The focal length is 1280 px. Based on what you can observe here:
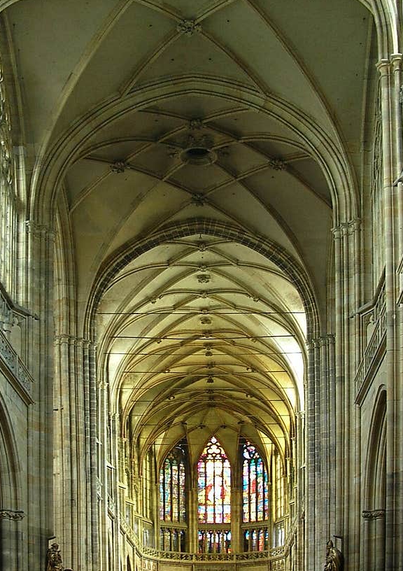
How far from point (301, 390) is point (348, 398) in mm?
20148

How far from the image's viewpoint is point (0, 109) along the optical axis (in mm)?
30580

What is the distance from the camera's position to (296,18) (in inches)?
1245

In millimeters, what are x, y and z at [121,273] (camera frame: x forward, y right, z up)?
(44425, -2788, 401)

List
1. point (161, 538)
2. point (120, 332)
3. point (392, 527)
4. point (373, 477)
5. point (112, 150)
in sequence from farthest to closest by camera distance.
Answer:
point (161, 538) → point (120, 332) → point (112, 150) → point (373, 477) → point (392, 527)

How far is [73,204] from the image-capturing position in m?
39.4

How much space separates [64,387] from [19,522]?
1289 centimetres

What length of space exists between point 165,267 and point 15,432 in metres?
17.7

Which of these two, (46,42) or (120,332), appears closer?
(46,42)

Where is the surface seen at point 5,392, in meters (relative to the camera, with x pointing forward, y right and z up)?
(27.92, -4.30, -2.34)

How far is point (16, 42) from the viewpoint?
30782mm

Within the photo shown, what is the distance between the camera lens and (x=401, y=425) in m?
23.9

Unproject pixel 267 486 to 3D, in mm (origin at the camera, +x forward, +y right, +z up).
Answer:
(71044, 3695, -11238)

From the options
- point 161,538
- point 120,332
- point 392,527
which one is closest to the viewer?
point 392,527

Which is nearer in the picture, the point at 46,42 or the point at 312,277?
the point at 46,42

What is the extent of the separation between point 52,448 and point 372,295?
9.02m

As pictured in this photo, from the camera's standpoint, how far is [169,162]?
129ft

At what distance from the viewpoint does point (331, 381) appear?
4026 centimetres

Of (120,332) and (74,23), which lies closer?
(74,23)

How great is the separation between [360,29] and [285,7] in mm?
1901

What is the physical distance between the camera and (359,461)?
32.8 m

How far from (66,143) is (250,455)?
41150mm

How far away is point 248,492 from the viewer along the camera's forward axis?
71841 mm
